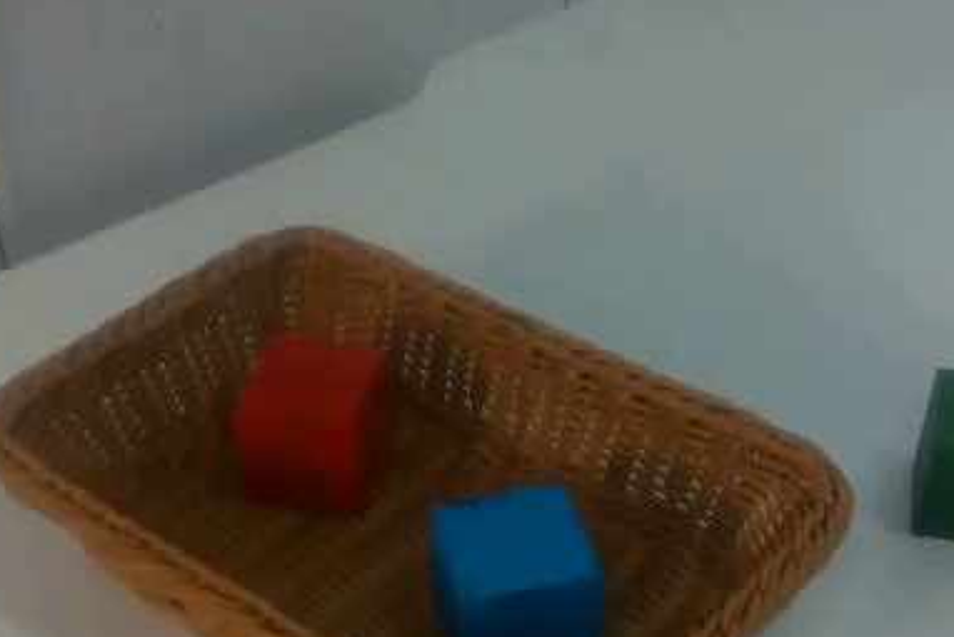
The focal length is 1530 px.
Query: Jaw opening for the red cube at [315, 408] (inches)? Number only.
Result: 2.4
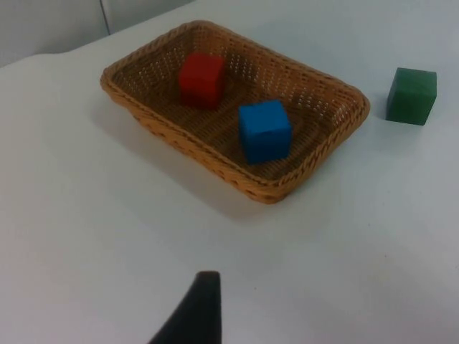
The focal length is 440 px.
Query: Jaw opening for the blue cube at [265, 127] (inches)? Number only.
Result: 2.4
